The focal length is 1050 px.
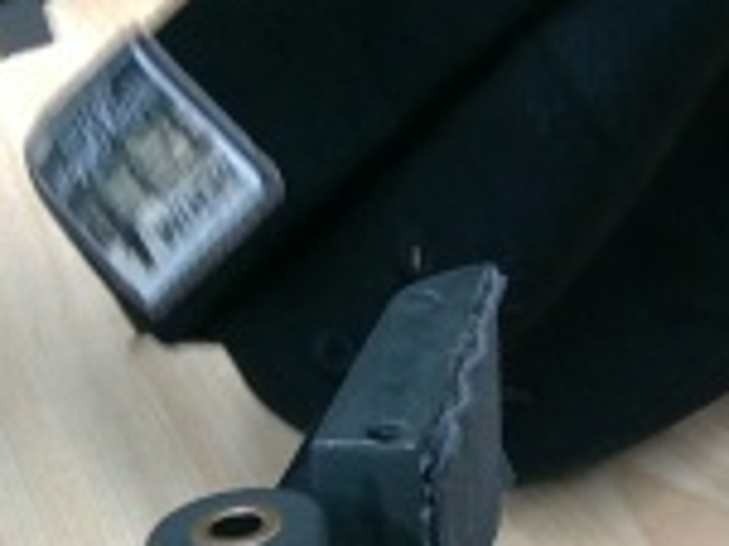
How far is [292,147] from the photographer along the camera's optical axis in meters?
0.171

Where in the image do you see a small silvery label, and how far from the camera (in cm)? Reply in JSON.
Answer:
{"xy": [152, 181], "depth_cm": 18.4}

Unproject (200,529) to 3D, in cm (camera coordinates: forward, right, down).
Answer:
(7.1, -1.0, 1.6)

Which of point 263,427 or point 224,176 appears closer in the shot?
point 224,176

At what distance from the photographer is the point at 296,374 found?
0.623 feet

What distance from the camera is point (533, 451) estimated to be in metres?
0.215

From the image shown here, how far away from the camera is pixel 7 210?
1.199 feet

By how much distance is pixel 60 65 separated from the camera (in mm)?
436

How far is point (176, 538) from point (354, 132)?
0.104 meters

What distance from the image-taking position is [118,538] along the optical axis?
251 millimetres

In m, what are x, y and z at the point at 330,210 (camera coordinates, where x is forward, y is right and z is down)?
(0.175, -0.005, -0.010)

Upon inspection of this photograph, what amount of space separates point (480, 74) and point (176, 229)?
0.058 metres

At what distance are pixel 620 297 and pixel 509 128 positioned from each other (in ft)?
0.213

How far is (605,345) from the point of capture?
0.211 m

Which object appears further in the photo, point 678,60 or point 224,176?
point 224,176

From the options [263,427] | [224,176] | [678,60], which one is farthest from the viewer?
[263,427]

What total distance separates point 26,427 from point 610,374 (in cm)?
15.3

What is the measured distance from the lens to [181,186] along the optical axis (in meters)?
0.181
